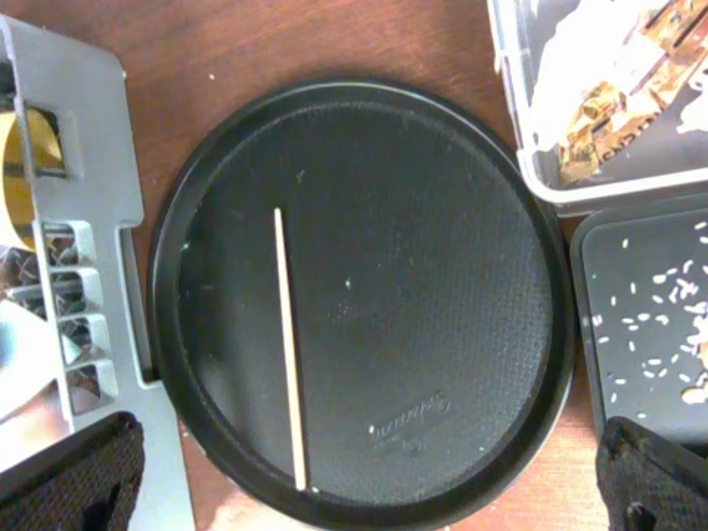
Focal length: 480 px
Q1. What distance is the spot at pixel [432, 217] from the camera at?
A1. 358 mm

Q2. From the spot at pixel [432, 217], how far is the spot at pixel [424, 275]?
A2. 44 mm

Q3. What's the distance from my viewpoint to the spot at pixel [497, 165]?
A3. 334 mm

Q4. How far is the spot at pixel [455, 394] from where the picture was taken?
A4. 361 mm

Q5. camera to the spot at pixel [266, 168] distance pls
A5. 410 mm

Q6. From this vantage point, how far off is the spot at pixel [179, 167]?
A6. 449 mm

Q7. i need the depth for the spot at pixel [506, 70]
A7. 323 mm

